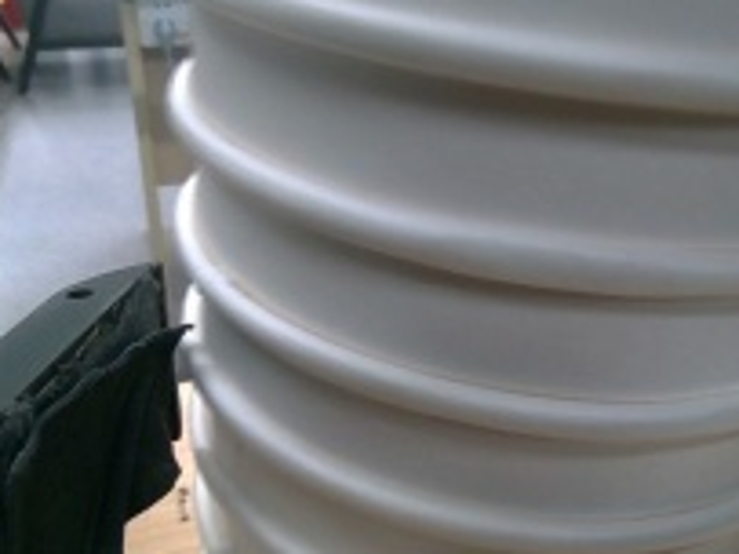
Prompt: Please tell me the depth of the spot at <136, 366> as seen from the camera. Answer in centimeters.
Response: approx. 9.0 cm

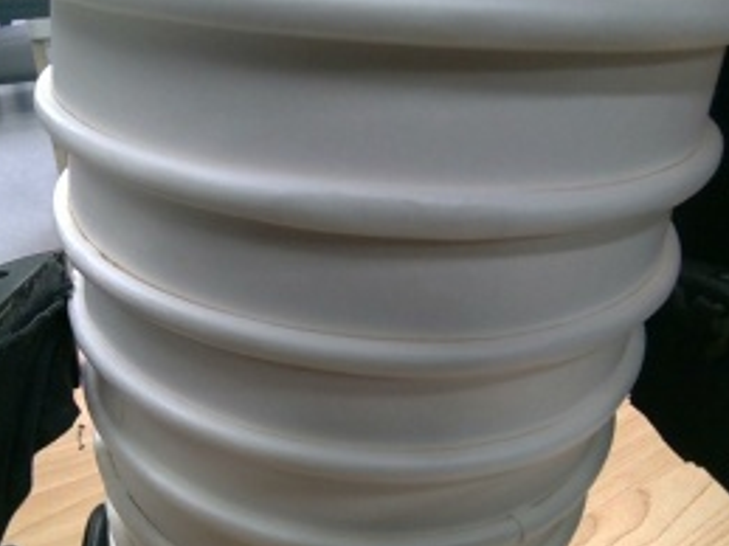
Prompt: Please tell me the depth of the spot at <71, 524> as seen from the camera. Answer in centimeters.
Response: approx. 27.4 cm

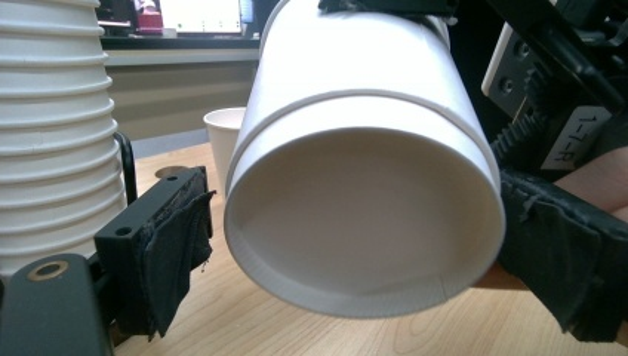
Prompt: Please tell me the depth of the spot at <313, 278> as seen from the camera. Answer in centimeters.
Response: approx. 8.1 cm

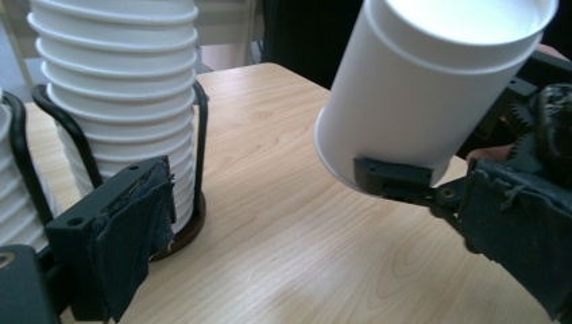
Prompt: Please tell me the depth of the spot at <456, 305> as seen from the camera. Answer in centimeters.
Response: approx. 24.7 cm

